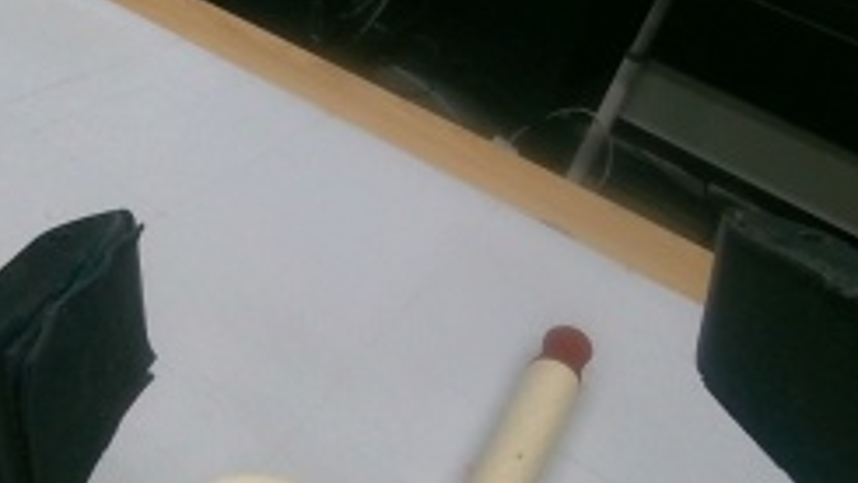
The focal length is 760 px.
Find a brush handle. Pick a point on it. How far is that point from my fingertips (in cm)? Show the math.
Where the fingertips would meet: at (423, 274), depth ≈ 11.2 cm
Brush handle: at (506, 474), depth ≈ 26.3 cm
Forward = object depth − fingertip depth = 26.3 − 11.2 = 15.1 cm
Right of the fingertips ≈ 4.1 cm
Down from the fingertips ≈ 7.8 cm
Total distance = √(forward² + right² + down²) = √(15.1² + 4.1² + 7.8²) = 17.5 cm
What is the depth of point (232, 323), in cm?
31.8
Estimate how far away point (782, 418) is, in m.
0.09
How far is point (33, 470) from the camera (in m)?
0.07
